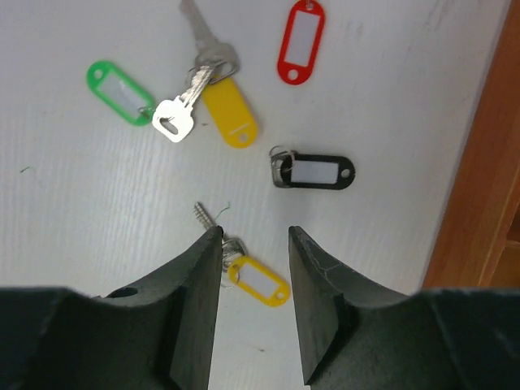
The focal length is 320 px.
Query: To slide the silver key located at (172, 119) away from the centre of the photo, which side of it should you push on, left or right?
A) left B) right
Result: B
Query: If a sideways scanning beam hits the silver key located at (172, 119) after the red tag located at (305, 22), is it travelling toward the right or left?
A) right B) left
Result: B
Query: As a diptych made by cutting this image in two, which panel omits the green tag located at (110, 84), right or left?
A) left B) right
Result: B
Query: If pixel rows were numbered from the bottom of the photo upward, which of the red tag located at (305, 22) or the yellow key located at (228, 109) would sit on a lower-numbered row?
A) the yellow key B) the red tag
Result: A
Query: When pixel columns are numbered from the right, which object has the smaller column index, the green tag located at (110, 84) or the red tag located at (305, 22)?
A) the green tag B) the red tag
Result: B
